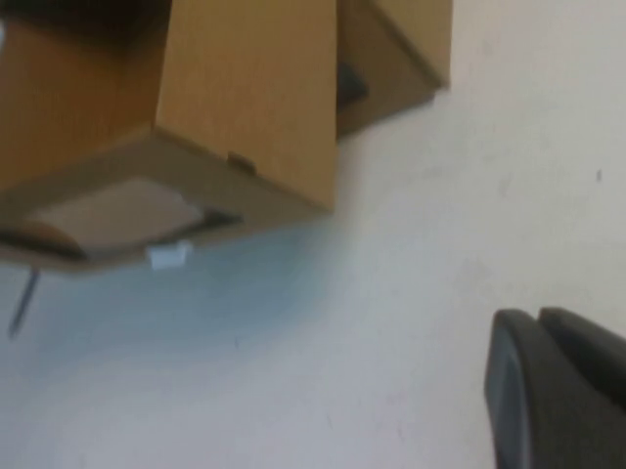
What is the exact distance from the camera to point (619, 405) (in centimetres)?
6.4

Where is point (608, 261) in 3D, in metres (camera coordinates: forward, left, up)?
(0.256, -0.130, -0.009)

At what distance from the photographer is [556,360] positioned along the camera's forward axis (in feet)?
0.270

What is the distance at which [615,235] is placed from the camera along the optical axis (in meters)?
0.260

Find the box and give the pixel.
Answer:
[245,108]

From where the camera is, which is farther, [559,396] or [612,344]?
[612,344]

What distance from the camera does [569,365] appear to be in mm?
80

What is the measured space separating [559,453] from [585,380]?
0.032 meters

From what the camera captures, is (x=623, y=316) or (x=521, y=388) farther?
(x=623, y=316)

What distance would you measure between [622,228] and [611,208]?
0.012 metres

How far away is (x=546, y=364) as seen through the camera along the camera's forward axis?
8.0 cm

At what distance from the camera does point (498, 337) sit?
11.1cm

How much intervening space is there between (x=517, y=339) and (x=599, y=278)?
18.9cm

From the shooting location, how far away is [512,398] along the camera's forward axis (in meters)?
0.064

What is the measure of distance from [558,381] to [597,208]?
22.6 centimetres

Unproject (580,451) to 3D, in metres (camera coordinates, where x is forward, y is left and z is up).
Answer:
(0.045, -0.021, -0.016)

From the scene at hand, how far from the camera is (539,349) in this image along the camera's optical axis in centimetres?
8.7

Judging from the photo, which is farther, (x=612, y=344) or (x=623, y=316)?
(x=623, y=316)
